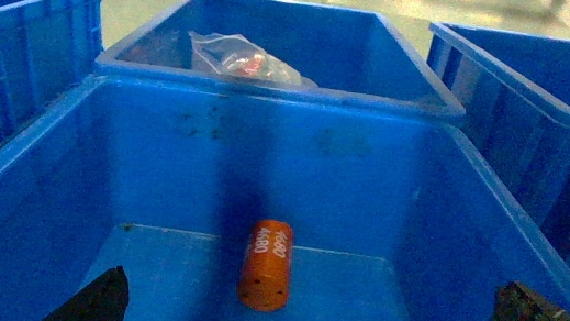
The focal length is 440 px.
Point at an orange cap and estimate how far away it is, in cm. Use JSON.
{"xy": [267, 262], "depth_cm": 39.7}
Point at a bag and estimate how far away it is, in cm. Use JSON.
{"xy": [242, 58], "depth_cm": 63.4}
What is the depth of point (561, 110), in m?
0.430
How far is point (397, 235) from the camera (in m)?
0.452
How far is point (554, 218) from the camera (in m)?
0.458
